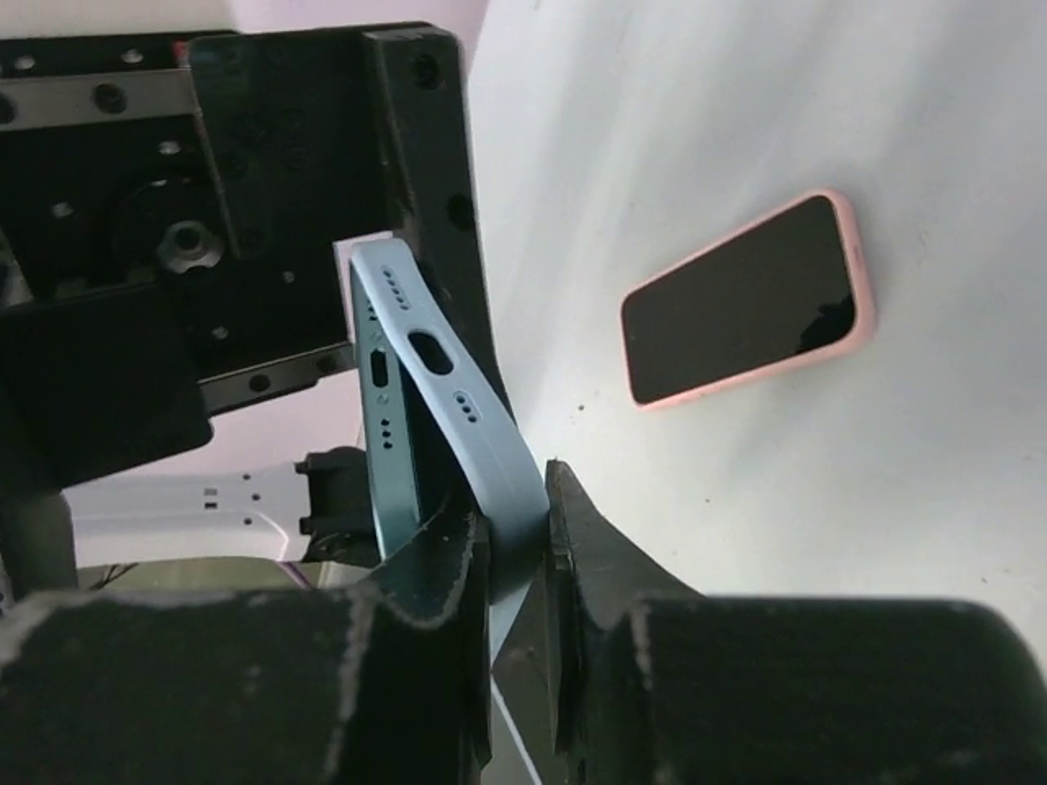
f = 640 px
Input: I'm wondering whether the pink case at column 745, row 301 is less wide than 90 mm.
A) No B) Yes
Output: B) Yes
